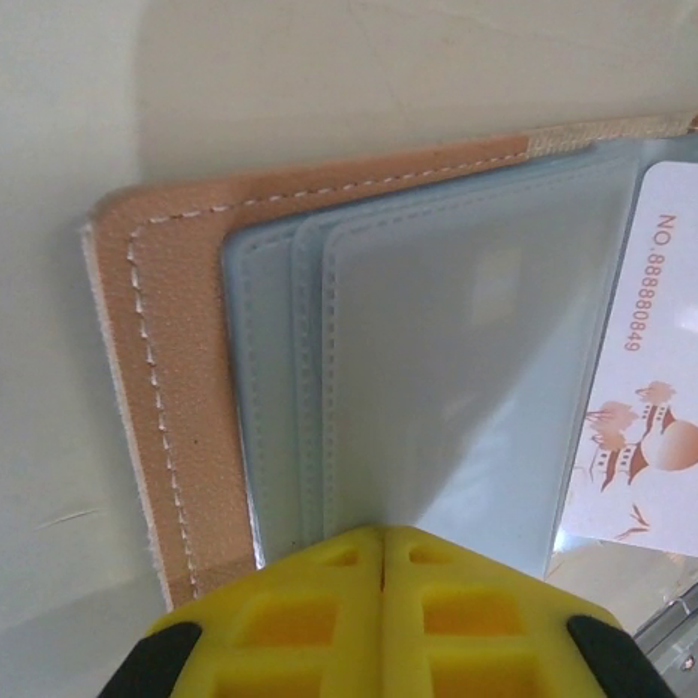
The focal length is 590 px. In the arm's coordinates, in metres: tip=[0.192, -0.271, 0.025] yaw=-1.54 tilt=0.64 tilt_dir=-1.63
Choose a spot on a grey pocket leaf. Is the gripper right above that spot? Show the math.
Grey pocket leaf: at (463, 354)
Spot straight below the gripper: (349, 520)
Offset right in the picture ≈ 0.017 m
Offset up in the picture ≈ 0.030 m
Picture right, in the arm's axes = (cos(yaw), sin(yaw)) = (cos(-1.54), sin(-1.54)) = (0.031, -1.000)
Picture up, in the arm's axes = (-sin(yaw), cos(yaw)) = (1.000, 0.031)
Move = offset right · picture right + offset up · picture up = 0.017 · (0.031, -1.000) + 0.030 · (1.000, 0.031) = (0.031, -0.016) m
Goal = tip + move = (0.192, -0.271) + (0.031, -0.016) = (0.223, -0.287) m
Distance to move = √(0.031² + (-0.016)²) = 0.035 m
Lined up (within 0.02 m)? 0.035 ≥ 0.02, so no
